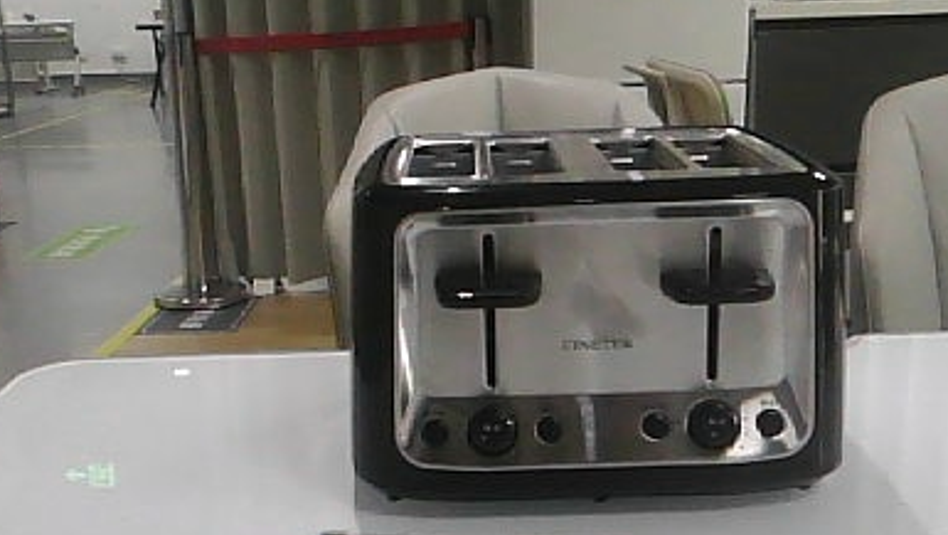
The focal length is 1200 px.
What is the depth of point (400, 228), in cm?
60.9
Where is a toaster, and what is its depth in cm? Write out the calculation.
Position in the image: (599, 314)
Edges: (353, 317), (843, 308)
Apparent size = sqrt((843 - 353)**2 + (317 - 308)**2) = 490 px
Physical size ~ 25.5 cm
Depth = focal length * physical size / apparent size = 1200 * 25.5 / 490 = 62.4 cm
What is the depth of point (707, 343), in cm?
62.6
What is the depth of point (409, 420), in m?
0.634
